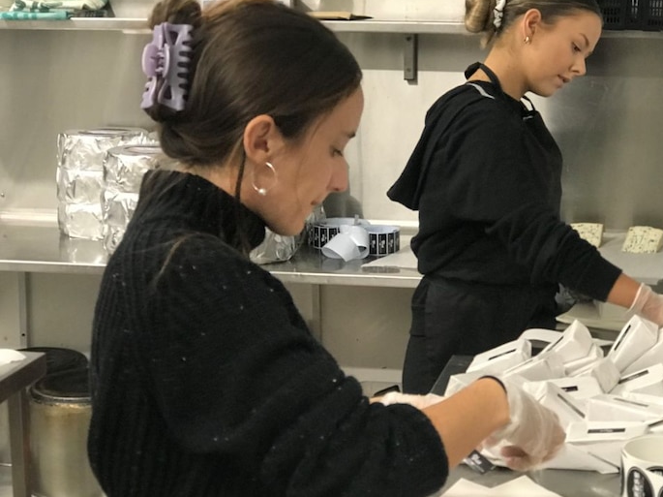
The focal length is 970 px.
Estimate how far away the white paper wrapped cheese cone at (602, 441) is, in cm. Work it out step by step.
Endpoints: (568, 430), (648, 431)
Real size: about 8.7 cm
Size in the image = sqrt((648 - 568)^2 + (431 - 430)^2) = 80 px
Depth = focal length * real size / size in the image = 970 * 8.7 / 80 = 105.5 cm
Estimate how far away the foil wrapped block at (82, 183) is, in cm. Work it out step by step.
Endpoints: (56, 185), (102, 185)
Real size: about 12.2 cm
Size in the image = 102 - 56 = 46 px
Depth = focal length * real size / size in the image = 970 * 12.2 / 46 = 257.3 cm
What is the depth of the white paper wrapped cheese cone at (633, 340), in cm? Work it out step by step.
Endpoints: (612, 363), (656, 323)
Real size: about 8.2 cm
Size in the image = sqrt((656 - 612)^2 + (363 - 323)^2) = 59 px
Depth = focal length * real size / size in the image = 970 * 8.2 / 59 = 134.8 cm
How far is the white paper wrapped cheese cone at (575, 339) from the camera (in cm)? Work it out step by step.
Endpoints: (561, 357), (588, 329)
Real size: about 5.4 cm
Size in the image = sqrt((588 - 561)^2 + (357 - 329)^2) = 39 px
Depth = focal length * real size / size in the image = 970 * 5.4 / 39 = 134.3 cm
